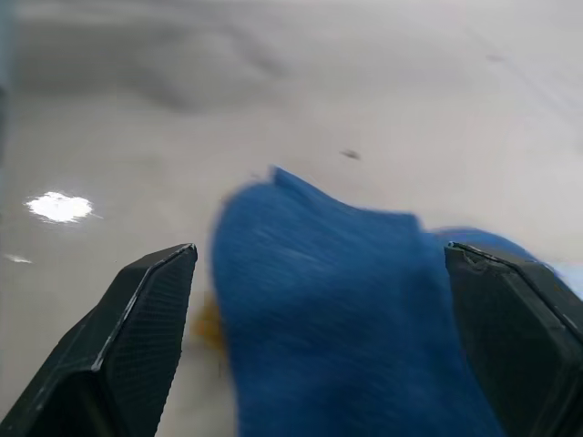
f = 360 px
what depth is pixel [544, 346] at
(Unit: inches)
2.4 in

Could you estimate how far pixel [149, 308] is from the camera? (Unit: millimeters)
72 mm

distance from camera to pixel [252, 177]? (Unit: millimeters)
181 mm

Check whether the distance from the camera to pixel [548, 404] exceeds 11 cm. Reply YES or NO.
NO

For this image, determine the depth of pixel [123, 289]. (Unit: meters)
0.070 m

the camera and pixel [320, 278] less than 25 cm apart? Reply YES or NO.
YES

